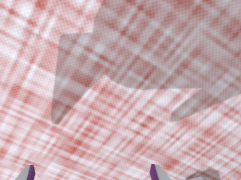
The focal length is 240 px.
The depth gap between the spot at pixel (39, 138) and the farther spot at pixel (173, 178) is 3 cm.
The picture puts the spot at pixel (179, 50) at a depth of 12 cm.
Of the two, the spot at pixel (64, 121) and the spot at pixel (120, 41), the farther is the spot at pixel (64, 121).
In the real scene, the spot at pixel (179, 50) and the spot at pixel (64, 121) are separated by 7 cm, point to point.
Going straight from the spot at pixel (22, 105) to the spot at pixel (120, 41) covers 6 cm.
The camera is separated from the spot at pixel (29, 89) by 12 cm.
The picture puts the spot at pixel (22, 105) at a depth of 13 cm.
